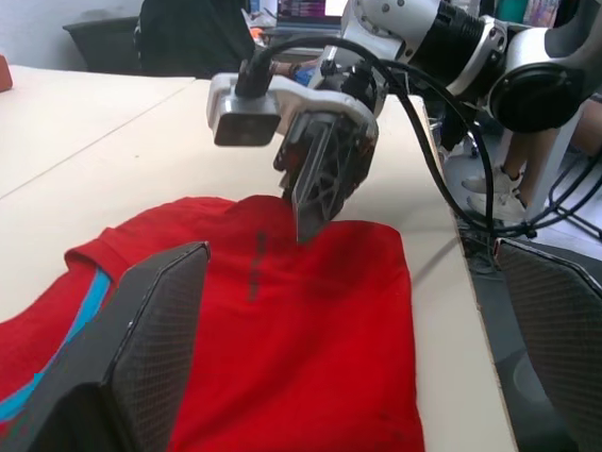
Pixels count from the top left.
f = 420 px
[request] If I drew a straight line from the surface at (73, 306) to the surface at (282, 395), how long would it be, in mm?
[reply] 126
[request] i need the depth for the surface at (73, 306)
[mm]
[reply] 229
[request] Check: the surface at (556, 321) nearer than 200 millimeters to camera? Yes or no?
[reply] yes
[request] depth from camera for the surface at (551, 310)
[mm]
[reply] 80
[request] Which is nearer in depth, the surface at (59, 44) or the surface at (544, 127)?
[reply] surface at (544, 127)
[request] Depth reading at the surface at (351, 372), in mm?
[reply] 204
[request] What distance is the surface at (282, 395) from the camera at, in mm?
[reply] 191
